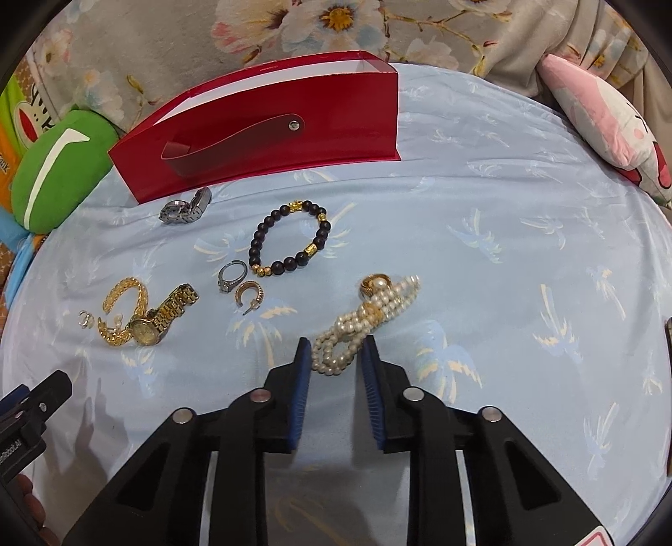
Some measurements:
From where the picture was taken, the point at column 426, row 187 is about 19.7 centimeters away.
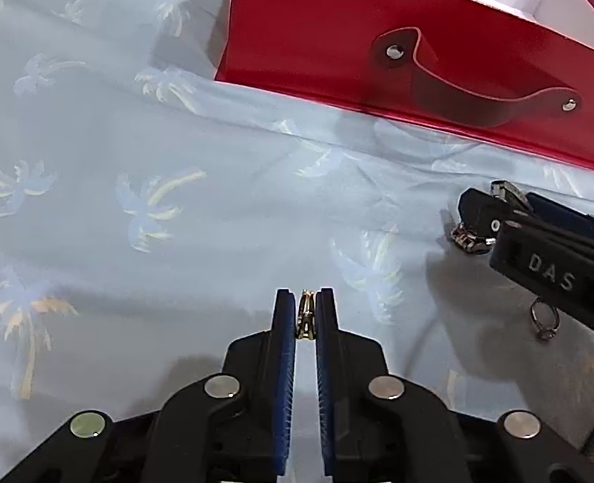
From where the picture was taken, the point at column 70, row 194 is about 19.1 centimeters away.
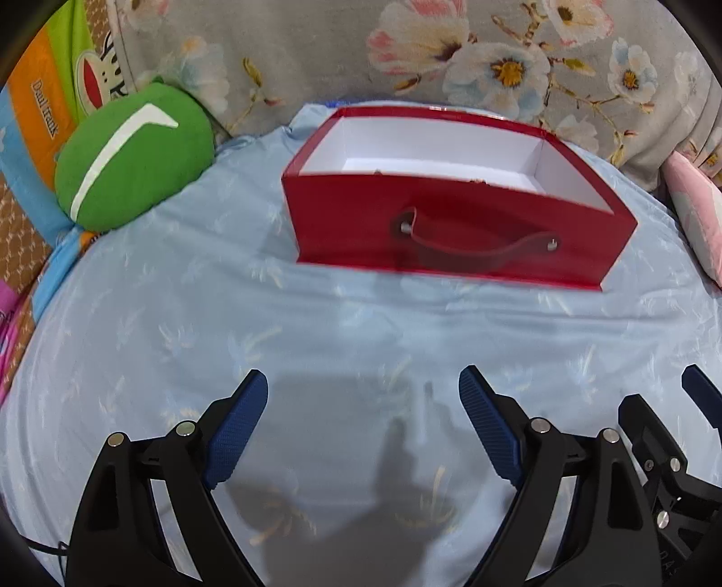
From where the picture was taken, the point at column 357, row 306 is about 21.7 centimeters away.
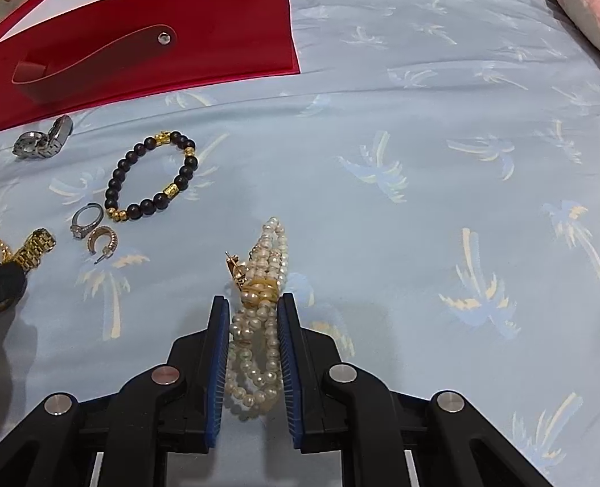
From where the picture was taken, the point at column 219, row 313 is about 10.8 centimeters away.
